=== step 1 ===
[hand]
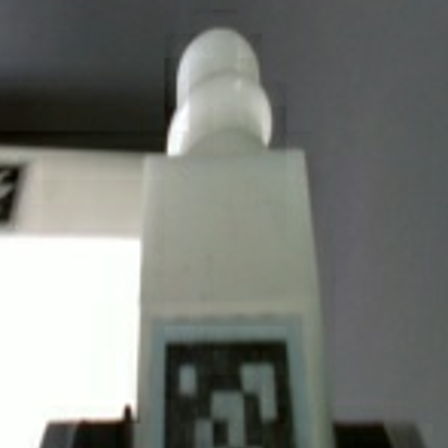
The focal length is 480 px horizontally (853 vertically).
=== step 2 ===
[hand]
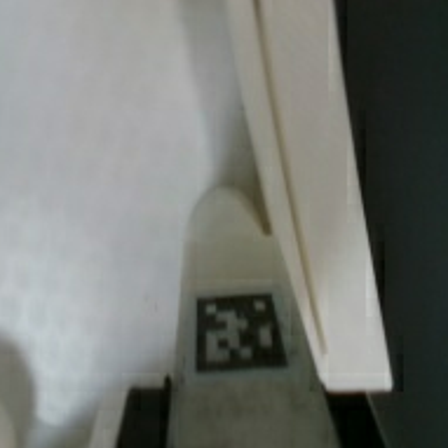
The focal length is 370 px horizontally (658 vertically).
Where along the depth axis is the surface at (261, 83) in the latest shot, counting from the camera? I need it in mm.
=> 113 mm.
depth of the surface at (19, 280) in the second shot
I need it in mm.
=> 142 mm.
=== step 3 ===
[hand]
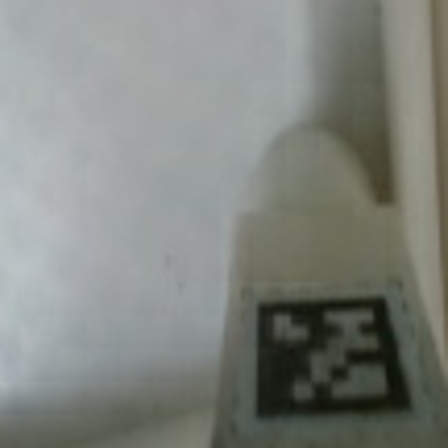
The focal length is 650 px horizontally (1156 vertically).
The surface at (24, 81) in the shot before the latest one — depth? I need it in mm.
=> 130 mm.
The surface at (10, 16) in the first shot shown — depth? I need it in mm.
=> 154 mm.
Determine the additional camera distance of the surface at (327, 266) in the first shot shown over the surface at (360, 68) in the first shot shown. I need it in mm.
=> 30 mm.
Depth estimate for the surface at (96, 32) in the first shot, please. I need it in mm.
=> 160 mm.
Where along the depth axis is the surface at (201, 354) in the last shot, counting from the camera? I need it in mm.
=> 155 mm.
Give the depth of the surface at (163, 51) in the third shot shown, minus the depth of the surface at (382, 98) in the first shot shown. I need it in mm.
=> -45 mm.
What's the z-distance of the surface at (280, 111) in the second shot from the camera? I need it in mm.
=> 115 mm.
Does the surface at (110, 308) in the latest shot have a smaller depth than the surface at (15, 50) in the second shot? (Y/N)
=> N.
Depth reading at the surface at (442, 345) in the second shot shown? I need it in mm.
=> 169 mm.
